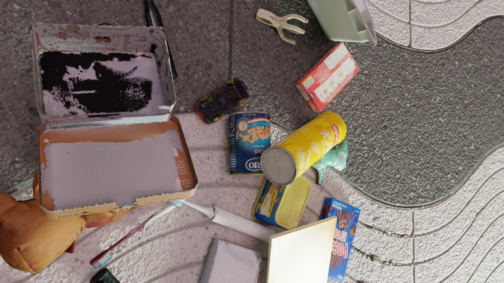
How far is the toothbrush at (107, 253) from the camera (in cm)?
58.3
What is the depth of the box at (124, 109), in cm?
48.3
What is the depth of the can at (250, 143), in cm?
64.6
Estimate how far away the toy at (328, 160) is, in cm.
75.6
